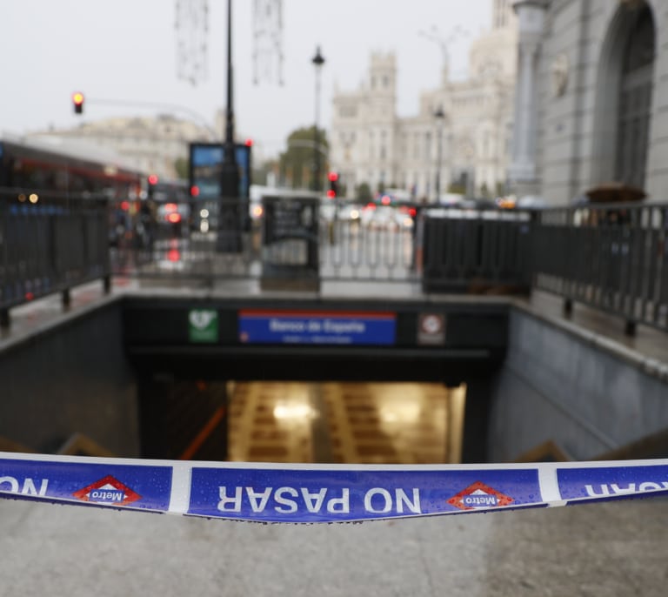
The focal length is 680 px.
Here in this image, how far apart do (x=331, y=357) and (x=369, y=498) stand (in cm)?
715

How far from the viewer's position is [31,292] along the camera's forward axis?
6363 mm

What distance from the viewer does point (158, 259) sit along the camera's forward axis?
10.8 metres

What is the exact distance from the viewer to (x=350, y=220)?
9.96 m

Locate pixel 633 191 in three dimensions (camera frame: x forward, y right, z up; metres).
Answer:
(9.55, 4.24, 1.51)

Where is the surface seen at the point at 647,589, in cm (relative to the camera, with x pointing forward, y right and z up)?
(306, 142, -132)

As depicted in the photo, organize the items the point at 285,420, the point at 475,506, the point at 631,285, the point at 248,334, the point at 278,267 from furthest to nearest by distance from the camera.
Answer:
the point at 285,420
the point at 278,267
the point at 248,334
the point at 631,285
the point at 475,506

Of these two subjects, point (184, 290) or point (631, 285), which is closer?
point (631, 285)

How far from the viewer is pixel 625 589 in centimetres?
305

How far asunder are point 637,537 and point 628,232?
11.8 feet

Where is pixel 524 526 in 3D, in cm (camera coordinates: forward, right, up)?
(374, 106, -126)

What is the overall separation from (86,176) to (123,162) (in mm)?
8065

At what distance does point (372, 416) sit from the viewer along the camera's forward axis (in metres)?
15.3

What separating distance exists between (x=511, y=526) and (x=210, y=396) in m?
9.71

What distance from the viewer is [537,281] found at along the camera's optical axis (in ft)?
29.1

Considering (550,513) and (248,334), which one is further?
(248,334)

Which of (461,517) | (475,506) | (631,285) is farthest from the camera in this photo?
(631,285)

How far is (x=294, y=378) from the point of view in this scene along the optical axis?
10.1 metres

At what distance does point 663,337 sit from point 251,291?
514cm

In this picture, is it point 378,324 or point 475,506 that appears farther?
point 378,324

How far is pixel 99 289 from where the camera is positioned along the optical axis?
8969 mm

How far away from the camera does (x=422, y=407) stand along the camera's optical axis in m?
14.1

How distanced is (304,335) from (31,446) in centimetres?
396
